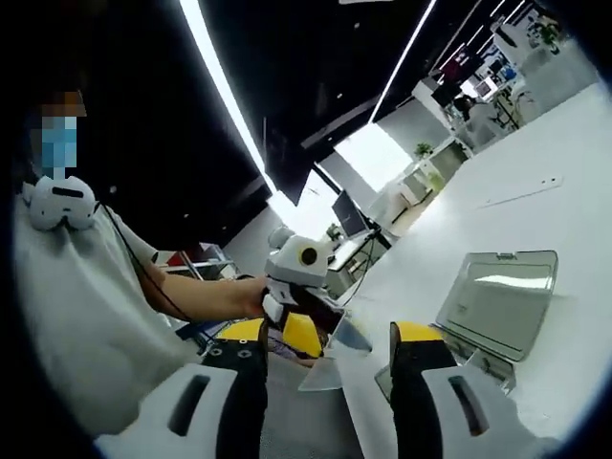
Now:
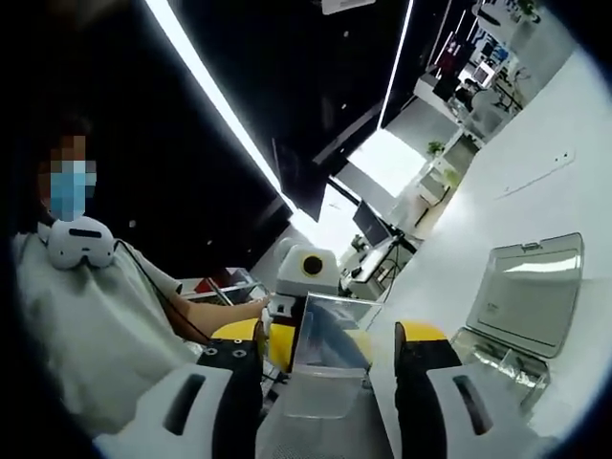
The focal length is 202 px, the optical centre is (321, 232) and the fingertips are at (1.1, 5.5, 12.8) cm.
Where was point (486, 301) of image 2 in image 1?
[456, 302]
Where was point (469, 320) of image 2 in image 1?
[439, 318]
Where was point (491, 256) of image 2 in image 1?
[466, 261]
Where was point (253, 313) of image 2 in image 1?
[232, 292]
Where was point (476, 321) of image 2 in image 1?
[446, 320]
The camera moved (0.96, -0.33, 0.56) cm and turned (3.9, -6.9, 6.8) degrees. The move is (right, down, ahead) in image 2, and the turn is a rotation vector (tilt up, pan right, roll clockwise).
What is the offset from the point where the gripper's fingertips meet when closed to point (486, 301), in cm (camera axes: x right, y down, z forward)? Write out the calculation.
Same point in image 1: (456, 302)
Lens distortion: too large to triangulate
Depth ≈ 19.5 cm
Right of the camera ≈ 22.4 cm
Down from the camera ≈ 9.5 cm
Offset = (right, down, depth) - fingertips = (22.4, 9.5, 19.5) - (1.1, 5.5, 12.8) = (21.3, 4.0, 6.7) cm
Between the fingers? no
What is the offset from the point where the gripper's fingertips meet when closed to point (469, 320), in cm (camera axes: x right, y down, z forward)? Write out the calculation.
Same point in image 1: (439, 318)
Lens distortion: too large to triangulate
Depth ≈ 20.4 cm
Right of the camera ≈ 20.5 cm
Down from the camera ≈ 12.3 cm
Offset = (right, down, depth) - fingertips = (20.5, 12.3, 20.4) - (1.1, 5.5, 12.8) = (19.4, 6.8, 7.6) cm
Between the fingers? no
